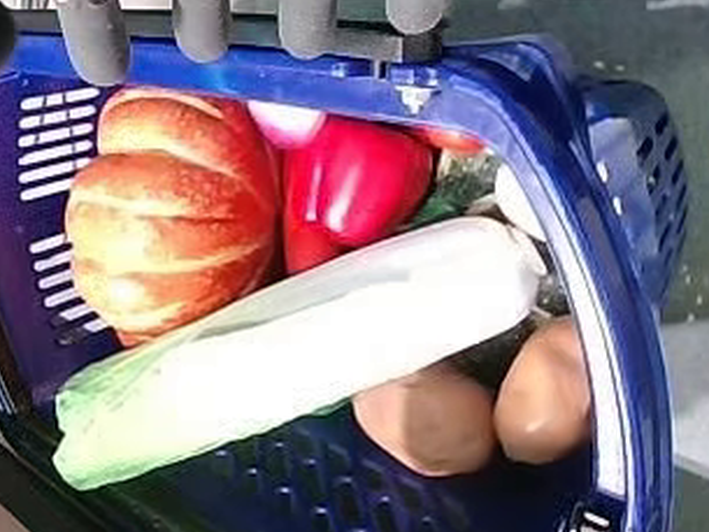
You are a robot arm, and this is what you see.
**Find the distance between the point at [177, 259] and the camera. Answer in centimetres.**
49.0 centimetres

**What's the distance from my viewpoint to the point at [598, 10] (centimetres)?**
61.6 centimetres

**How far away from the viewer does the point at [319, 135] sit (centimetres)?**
48.2 centimetres

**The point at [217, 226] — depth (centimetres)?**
49.6 centimetres

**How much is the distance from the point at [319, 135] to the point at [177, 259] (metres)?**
0.126 metres

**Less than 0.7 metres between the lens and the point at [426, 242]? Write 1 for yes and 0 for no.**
1

